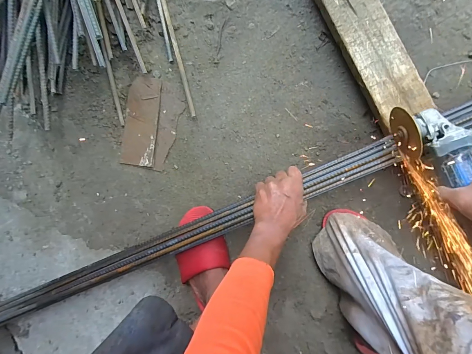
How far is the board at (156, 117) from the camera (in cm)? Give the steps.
Edges: (161, 79), (143, 166)
Actual span ≈ 19.9 cm
Apparent span = √((161 - 143)² + (166 - 79)²) = 89 px
Focal length ≈ 280 px
Distance = focal length · actual span / apparent span = 280 · 19.9 / 89 = 62.6 cm
